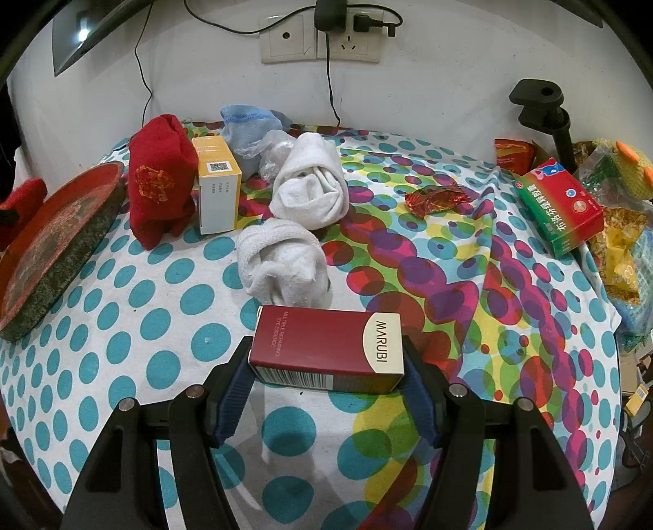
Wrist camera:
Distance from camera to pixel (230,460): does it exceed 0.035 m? Yes.
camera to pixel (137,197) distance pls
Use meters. Pixel (137,197) sits 0.135 m from the camera.
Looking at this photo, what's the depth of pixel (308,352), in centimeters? Measured from the camera, pixel (308,352) is 9.6 cm away.
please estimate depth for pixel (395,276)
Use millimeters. Pixel (395,276) lies at roughly 155 mm from the camera.
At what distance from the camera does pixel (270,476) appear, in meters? The camera sees pixel (270,476) at a depth of 0.082 m.
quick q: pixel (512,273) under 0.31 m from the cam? Yes.
